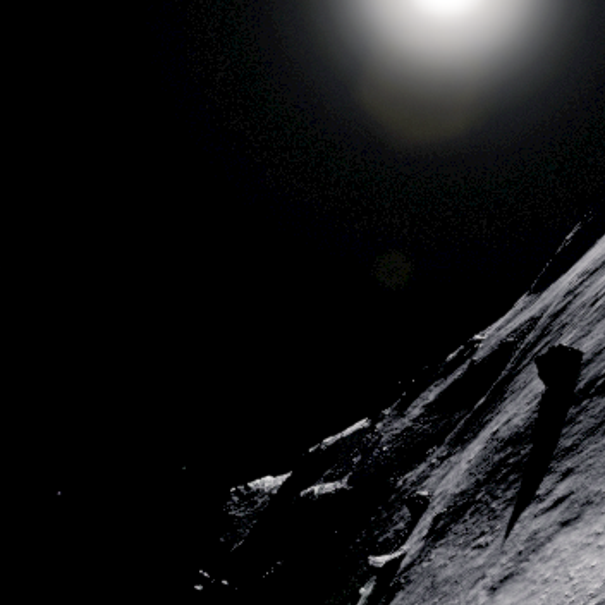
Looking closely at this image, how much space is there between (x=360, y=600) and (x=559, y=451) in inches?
571

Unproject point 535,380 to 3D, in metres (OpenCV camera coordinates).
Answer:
(9.53, 3.21, 20.95)

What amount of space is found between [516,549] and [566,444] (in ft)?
11.6

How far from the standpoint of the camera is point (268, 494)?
65.9m

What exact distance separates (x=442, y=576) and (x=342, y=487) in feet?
114

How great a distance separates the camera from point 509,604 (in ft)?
26.2

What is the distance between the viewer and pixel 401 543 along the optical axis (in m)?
23.2

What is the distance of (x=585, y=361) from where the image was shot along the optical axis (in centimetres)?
1622

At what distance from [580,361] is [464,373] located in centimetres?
2832

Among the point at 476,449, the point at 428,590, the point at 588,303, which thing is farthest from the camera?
the point at 588,303

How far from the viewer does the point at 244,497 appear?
67831mm

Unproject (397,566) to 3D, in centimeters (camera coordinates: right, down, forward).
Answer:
(362, 983, 1929)

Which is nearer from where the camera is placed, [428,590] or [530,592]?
[530,592]

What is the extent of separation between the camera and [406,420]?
48.3m

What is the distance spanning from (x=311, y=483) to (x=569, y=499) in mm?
47796

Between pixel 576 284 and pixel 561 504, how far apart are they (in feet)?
81.2

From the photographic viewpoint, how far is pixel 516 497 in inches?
493

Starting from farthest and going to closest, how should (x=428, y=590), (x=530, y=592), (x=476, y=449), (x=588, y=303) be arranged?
(x=588, y=303)
(x=476, y=449)
(x=428, y=590)
(x=530, y=592)

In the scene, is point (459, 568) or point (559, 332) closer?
point (459, 568)

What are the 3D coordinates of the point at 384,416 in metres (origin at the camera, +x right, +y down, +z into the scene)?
(9.32, 12.73, 58.72)

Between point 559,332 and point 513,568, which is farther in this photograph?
point 559,332

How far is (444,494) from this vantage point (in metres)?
21.5

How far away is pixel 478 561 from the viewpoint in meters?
11.2
